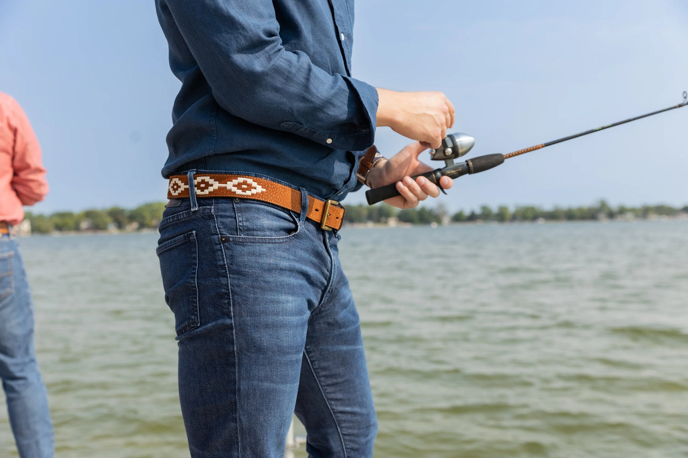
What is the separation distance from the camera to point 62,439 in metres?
4.27

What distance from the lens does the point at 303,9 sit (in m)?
1.22

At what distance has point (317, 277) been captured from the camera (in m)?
1.27

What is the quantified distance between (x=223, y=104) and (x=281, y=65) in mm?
138

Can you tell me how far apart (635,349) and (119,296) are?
35.5ft

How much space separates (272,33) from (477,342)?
22.8ft

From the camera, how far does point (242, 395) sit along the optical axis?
1136 millimetres

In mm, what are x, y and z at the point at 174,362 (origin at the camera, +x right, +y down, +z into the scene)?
(-1892, 1493, 6586)

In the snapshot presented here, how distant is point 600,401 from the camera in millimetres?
5035

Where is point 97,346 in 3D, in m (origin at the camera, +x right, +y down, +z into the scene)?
(-3.12, 1.49, 7.44)

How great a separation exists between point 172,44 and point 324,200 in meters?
0.47

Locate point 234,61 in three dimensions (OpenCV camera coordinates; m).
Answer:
(-0.20, -0.31, 1.08)

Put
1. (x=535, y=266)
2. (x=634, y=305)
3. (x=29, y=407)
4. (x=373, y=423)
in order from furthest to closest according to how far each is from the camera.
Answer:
1. (x=535, y=266)
2. (x=634, y=305)
3. (x=29, y=407)
4. (x=373, y=423)

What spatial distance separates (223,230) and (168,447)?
3553mm

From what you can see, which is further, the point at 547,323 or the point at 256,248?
the point at 547,323

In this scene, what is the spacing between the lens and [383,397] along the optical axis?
5.23 m

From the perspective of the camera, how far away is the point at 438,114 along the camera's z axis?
1.34 metres

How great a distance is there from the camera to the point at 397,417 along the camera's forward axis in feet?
15.5

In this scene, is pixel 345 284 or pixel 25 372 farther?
pixel 25 372

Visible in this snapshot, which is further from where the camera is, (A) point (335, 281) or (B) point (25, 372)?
(B) point (25, 372)

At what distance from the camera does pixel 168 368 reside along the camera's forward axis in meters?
6.36

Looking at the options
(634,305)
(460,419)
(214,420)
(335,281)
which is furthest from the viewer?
(634,305)

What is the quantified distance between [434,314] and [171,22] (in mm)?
9151
